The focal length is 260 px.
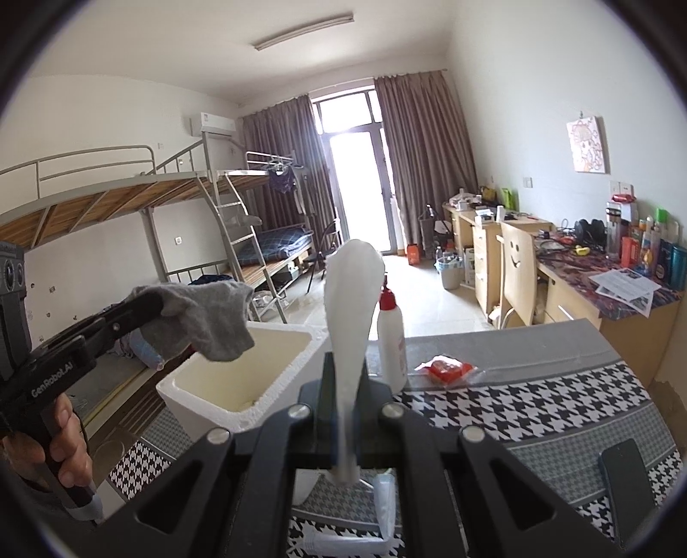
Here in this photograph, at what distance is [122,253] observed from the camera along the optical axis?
1772mm

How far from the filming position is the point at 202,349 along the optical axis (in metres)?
0.15

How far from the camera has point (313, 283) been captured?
3400 mm

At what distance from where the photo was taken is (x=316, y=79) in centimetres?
298.0

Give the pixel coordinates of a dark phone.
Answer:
(627,484)

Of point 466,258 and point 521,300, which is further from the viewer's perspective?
point 466,258

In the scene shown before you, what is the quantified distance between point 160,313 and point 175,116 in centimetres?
362.5

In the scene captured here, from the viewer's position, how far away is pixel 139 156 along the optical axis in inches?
72.23

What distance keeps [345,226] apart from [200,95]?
3.06 metres

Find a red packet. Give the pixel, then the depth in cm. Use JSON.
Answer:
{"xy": [447, 369], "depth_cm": 39.8}

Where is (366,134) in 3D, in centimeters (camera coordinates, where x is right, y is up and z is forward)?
(32.3, 232.5, 337.1)

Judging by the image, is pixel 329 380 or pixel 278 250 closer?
pixel 329 380

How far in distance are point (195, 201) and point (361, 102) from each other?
2747mm

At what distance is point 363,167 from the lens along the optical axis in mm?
3575

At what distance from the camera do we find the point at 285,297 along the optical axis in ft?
10.17

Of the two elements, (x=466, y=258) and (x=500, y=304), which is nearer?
(x=500, y=304)

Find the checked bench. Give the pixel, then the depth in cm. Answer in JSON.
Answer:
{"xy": [536, 412], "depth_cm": 28.0}

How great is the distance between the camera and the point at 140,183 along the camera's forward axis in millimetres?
1132

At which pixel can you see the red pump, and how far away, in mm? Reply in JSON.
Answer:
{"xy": [391, 338], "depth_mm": 371}

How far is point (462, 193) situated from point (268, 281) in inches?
97.22

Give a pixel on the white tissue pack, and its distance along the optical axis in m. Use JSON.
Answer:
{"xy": [350, 308], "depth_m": 0.113}

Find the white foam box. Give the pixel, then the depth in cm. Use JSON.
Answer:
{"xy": [240, 377], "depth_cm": 36.5}

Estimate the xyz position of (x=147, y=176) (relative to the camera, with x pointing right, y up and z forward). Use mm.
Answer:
(-1220, 719, 1166)
